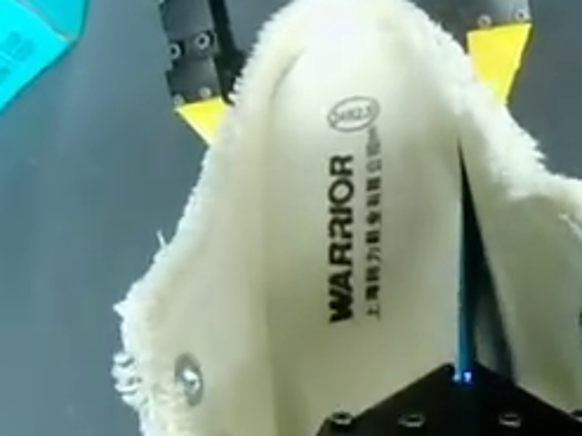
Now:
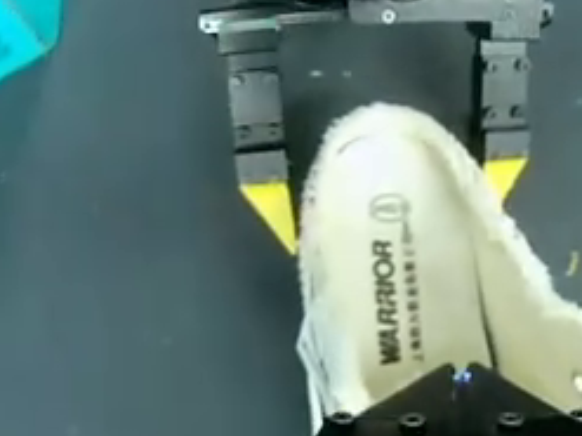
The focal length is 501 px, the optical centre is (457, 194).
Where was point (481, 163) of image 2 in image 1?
[462, 40]
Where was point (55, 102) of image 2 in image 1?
[76, 88]
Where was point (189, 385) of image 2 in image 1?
hidden
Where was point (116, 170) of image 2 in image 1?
[119, 140]
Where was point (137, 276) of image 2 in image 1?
[130, 244]
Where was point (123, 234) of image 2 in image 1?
[121, 202]
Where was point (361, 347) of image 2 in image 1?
[323, 307]
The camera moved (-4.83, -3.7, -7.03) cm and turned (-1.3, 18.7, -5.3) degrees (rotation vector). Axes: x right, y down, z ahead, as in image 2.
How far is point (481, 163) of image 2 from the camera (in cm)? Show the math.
In image 1: (462, 40)
Lens distortion: small
With the camera's turn undone = (462, 40) rotated by (1.3, -18.7, 5.3) degrees = (309, 13)
Disparity in x = 309 - 481 = -172 px
Pixels from centre = 309 - 457 = -148 px
Depth = (focal length * move right - pixels from centre * move ahead) / disparity = (501 * (-4.83) - (-148) * (-7.03)) / (-172) = (-2419.83 - 1040.44) / (-172) = -3460.27 / (-172) = 20.1 cm
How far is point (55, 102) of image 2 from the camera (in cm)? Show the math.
In image 1: (76, 88)
Lens distortion: too large to triangulate
Depth: about 21.1 cm
